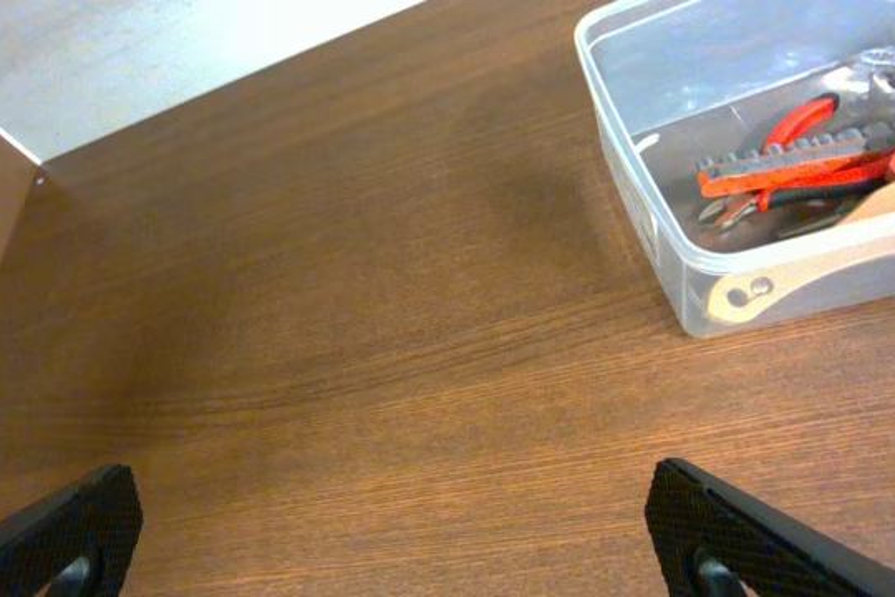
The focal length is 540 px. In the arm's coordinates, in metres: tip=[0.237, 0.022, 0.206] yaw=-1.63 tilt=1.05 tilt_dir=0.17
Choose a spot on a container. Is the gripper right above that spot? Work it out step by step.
Container: pixel (703, 67)
Going straight down, the gripper lands at: (552, 580)
Gap right in the image ≈ 0.140 m
Gap up in the image ≈ 0.285 m
Image right, in the arm's axes = (cos(yaw), sin(yaw)) = (cos(-1.63), sin(-1.63)) = (-0.059, -0.998)
Image up, in the arm's axes = (-sin(yaw), cos(yaw)) = (0.998, -0.059)
Move = gap right × image right + gap up × image up = 0.140 × (-0.059, -0.998) + 0.285 × (0.998, -0.059) = (0.276, -0.157) m
New position = tip + move = (0.237, 0.022) + (0.276, -0.157) = (0.513, -0.135) m
Length of the move = √(0.276² + (-0.157)²) = 0.318 m
Lined up (within 0.02 m)? 0.318 ≥ 0.02, so no
